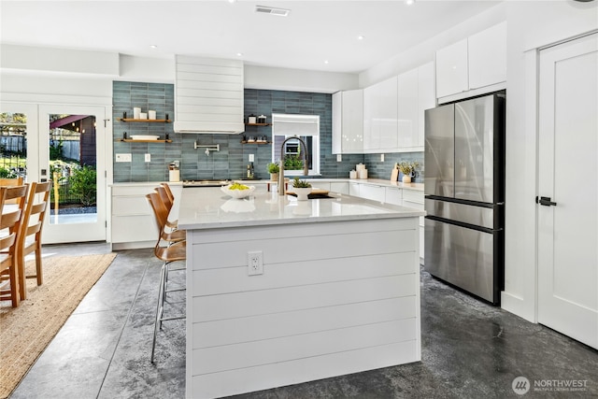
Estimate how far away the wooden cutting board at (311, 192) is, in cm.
325.9
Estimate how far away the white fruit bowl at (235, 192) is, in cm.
285.9
